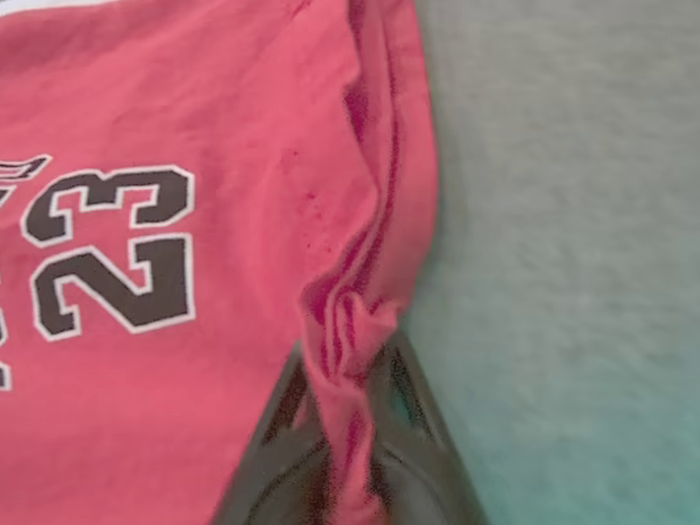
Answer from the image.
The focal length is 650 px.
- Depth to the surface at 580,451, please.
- about 8.7 cm
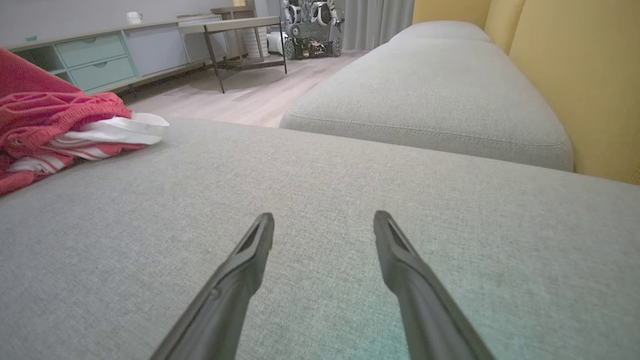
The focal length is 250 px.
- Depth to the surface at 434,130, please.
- about 43.4 cm
